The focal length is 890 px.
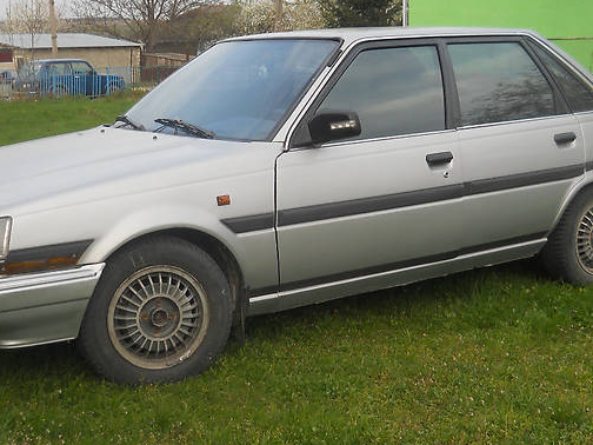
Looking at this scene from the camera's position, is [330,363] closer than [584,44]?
Yes

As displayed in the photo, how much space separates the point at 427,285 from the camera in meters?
5.96

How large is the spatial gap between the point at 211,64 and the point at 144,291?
1.86 m

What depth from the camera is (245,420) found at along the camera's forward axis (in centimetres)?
394

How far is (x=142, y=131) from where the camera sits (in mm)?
5158

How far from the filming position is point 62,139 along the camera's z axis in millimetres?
5312

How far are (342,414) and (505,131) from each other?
2.20m

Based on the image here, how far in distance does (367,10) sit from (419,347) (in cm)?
2416

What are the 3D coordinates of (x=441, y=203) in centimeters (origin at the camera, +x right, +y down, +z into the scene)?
(82, -11, 501)

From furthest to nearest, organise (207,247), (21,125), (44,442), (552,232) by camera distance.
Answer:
1. (21,125)
2. (552,232)
3. (207,247)
4. (44,442)

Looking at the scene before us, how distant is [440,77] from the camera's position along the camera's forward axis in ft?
17.2

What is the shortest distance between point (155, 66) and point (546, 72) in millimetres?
43009

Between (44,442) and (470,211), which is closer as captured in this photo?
(44,442)

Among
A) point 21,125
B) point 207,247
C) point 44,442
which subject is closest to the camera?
point 44,442

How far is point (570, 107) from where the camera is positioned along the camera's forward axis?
571cm

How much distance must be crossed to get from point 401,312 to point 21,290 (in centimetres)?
241

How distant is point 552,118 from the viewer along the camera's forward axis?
5.58m

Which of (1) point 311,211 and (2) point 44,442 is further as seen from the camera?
(1) point 311,211

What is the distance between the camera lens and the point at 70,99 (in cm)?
2775

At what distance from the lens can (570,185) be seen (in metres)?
5.58

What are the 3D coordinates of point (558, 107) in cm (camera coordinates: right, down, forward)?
(167, -73, 566)

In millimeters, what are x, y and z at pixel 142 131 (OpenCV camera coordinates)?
(-884, -526, 5158)

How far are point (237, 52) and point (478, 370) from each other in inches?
95.7
